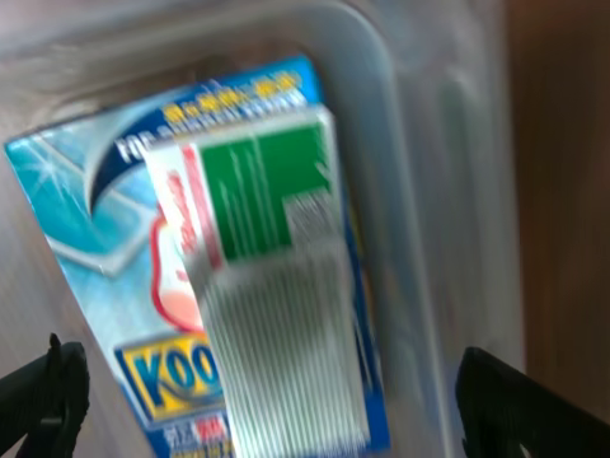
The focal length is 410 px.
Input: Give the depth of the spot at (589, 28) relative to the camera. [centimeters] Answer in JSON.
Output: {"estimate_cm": 17.6}
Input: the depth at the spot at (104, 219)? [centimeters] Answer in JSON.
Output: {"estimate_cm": 13.5}
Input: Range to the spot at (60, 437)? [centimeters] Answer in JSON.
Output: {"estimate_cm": 8.1}
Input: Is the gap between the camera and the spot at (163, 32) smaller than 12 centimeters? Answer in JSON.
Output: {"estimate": false}
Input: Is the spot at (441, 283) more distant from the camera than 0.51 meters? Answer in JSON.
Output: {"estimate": false}
